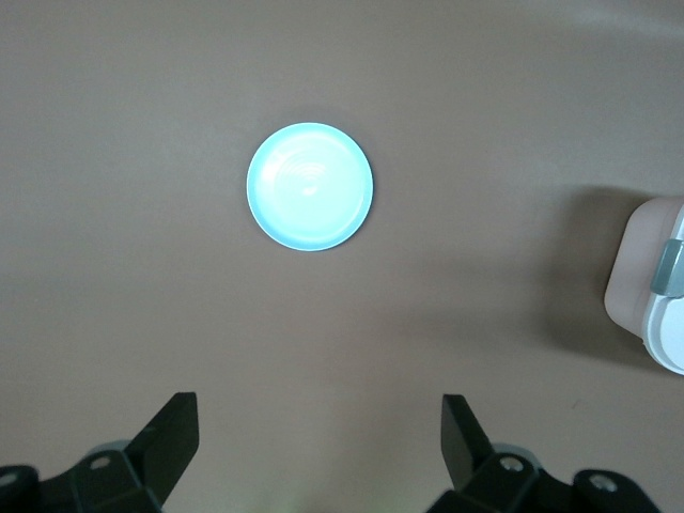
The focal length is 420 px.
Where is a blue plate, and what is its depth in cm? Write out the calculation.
Position in the image: (310, 179)
Edges: (309, 123), (309, 250)
Span in pixels = 250 − 123 = 127 px
Physical span ≈ 18.4 cm
Distance = focal length × physical span ÷ span in pixels = 420 × 18.4 ÷ 127 = 60.9 cm
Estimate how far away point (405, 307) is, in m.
0.642
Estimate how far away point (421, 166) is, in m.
0.611
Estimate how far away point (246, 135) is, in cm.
61.6
